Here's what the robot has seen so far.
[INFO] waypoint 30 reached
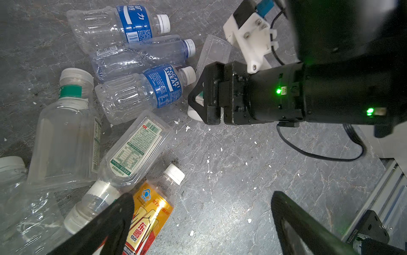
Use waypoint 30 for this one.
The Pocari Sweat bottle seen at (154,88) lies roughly 7.1 inches from the fingertips.
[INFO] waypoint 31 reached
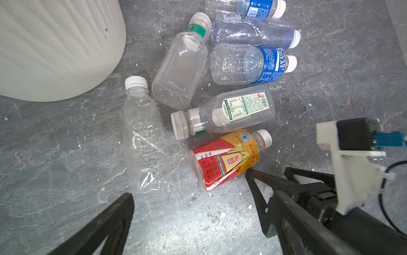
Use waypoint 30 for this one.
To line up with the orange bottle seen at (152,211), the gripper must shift left.
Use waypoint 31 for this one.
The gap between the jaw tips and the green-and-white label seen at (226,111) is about 5.3 inches.
